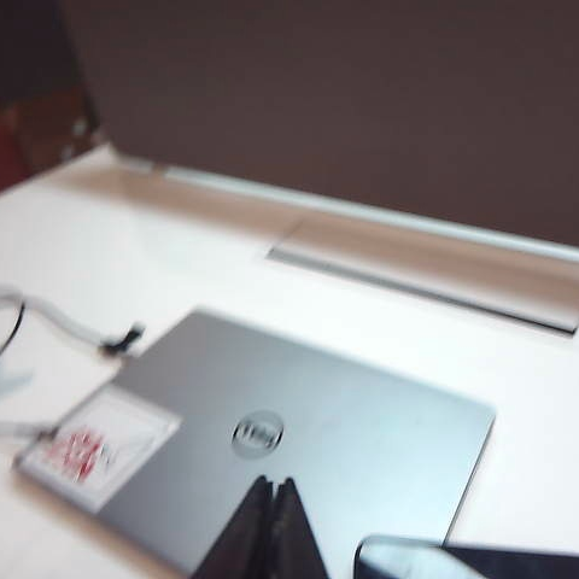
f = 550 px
**Question:** Putting the laptop and the phone in a lunchbox without changing their sideways order in the image, on which side does the laptop end up: right or left?
**Answer:** left

**Question:** In standard pixel coordinates, does the laptop have a larger x-coordinate than the phone?
**Answer:** no

